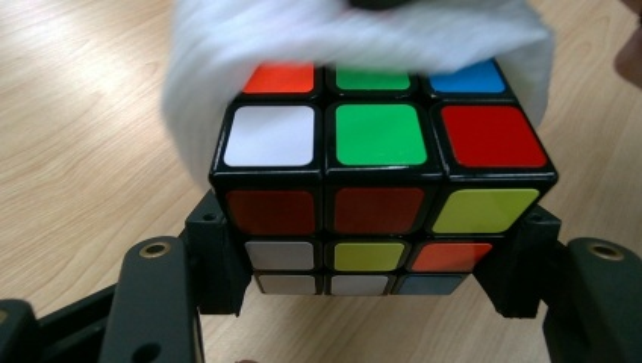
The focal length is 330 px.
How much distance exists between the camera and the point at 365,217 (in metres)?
0.067

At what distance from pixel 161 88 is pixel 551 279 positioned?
230mm

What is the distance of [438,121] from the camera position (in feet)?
0.211

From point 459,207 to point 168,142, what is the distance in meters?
0.174

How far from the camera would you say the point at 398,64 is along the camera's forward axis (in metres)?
0.072

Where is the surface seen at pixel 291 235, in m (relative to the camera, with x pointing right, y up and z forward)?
(-0.006, -0.012, 0.072)

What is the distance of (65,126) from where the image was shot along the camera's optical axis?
197mm

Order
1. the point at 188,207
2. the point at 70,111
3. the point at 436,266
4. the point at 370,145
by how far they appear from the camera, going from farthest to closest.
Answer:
the point at 70,111, the point at 188,207, the point at 436,266, the point at 370,145

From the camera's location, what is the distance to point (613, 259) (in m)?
0.062

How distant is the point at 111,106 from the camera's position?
207mm

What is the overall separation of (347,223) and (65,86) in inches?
9.48

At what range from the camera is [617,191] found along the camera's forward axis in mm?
177

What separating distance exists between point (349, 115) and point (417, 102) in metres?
0.017

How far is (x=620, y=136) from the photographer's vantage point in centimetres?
19.9

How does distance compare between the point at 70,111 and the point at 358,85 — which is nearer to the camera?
the point at 358,85

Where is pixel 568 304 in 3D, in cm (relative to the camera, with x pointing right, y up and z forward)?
(4.8, -2.4, 6.3)

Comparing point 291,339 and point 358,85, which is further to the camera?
point 291,339

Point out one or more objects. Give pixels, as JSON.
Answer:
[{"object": "white wipe", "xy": [341, 38]}]
